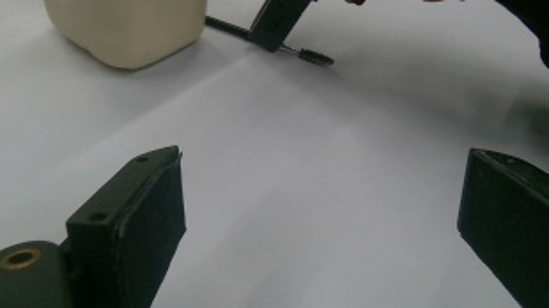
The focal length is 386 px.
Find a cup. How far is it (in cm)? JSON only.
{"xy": [124, 2], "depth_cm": 20.3}
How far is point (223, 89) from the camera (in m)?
0.253
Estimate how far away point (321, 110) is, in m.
0.259
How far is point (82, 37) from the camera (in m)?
0.230
